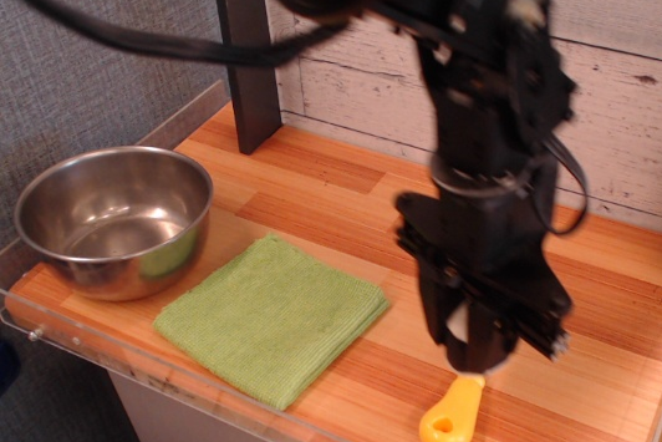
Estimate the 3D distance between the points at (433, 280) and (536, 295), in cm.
5.7
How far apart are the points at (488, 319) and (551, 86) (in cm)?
10.2
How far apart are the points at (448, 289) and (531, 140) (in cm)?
10.0
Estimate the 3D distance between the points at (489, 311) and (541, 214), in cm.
4.7
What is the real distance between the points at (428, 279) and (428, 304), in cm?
1.7
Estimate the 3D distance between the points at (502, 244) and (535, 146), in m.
0.049
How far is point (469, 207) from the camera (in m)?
0.299
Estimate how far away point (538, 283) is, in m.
0.311
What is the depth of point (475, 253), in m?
0.312
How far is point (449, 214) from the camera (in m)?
0.313
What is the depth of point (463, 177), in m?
0.290
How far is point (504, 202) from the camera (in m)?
0.301
